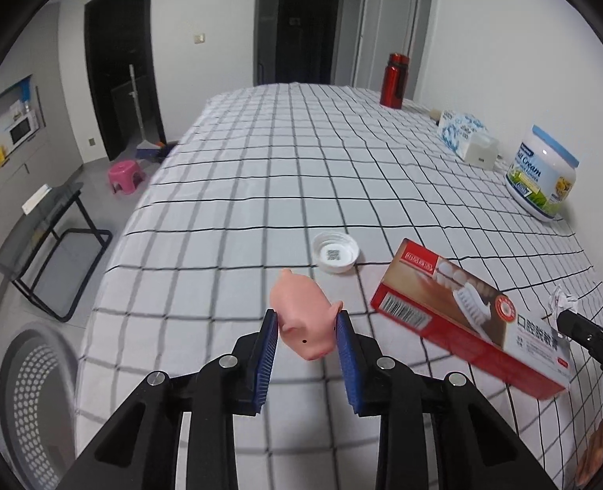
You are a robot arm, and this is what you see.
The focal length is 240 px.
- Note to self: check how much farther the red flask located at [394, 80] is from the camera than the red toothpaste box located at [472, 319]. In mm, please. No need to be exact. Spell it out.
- Four hundred thirty millimetres.
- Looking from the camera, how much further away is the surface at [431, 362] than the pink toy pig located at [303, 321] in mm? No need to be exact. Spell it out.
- Thirty-four millimetres.
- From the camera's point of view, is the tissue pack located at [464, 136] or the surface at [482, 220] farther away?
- The tissue pack located at [464, 136].
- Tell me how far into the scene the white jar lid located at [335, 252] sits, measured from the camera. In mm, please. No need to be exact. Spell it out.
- Two hundred nine millimetres.
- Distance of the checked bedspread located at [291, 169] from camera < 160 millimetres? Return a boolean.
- False
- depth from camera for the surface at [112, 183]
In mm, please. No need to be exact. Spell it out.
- One thousand four hundred seventy-two millimetres.
